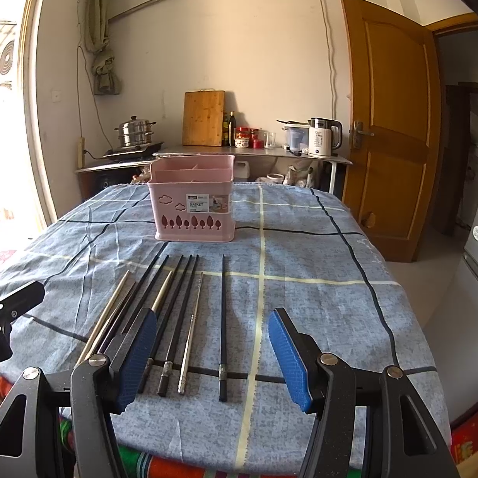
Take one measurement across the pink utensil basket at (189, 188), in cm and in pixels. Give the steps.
Physical size ≈ 13.9 cm
Edges: (151, 199), (231, 198)
Size in pixels = sqrt((231 - 151)^2 + (199 - 198)^2) = 80 px
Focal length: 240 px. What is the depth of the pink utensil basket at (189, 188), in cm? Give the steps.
Distance = focal length * physical size / size in pixels = 240 * 13.9 / 80 = 41.7 cm
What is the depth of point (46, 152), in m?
1.179
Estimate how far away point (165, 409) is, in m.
0.173
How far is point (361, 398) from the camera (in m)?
0.060
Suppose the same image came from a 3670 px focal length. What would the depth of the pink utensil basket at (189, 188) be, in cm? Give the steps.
Distance = focal length * physical size / size in pixels = 3670 * 13.9 / 80 = 637.7 cm
